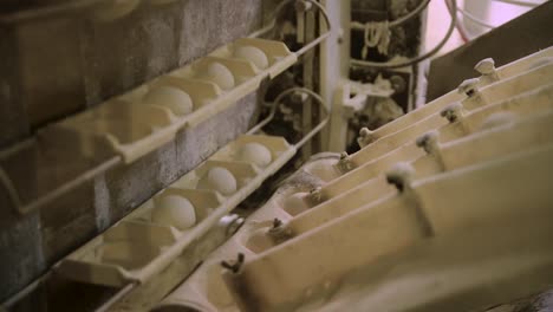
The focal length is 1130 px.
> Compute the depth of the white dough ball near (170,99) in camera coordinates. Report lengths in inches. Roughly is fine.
~93 in
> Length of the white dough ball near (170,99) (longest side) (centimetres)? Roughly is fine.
~10 cm
